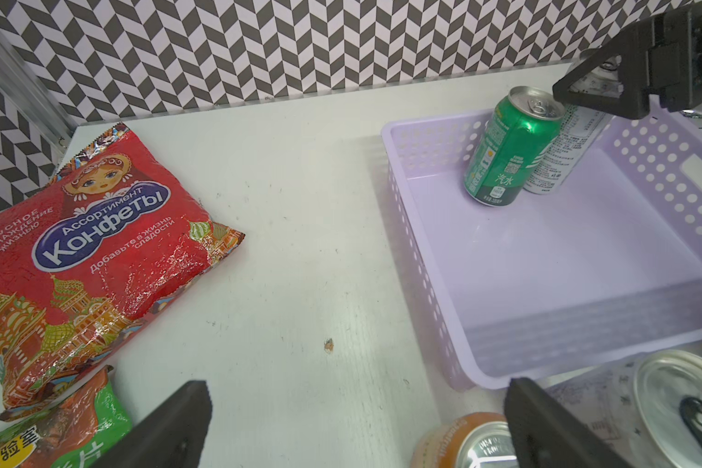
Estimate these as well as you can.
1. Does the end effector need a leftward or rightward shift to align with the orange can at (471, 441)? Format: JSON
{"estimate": "right"}
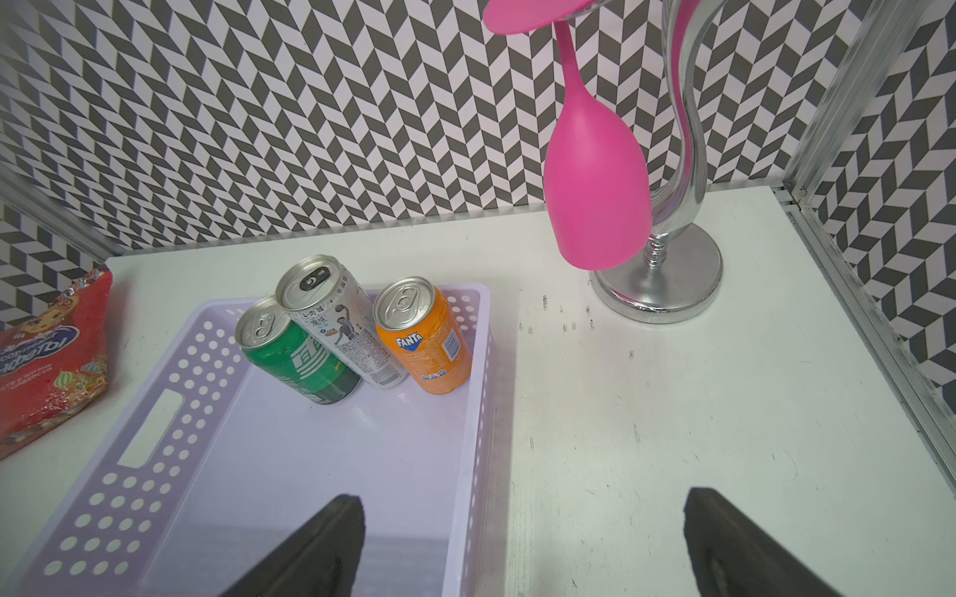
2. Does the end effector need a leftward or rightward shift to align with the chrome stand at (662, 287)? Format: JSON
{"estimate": "right"}
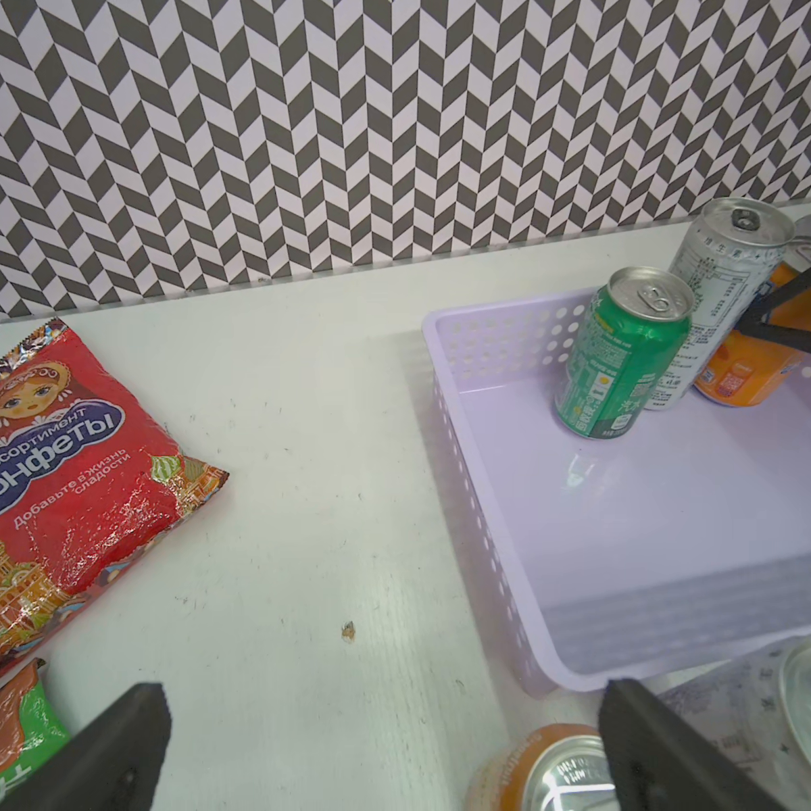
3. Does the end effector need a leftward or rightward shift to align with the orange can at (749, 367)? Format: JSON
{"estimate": "right"}
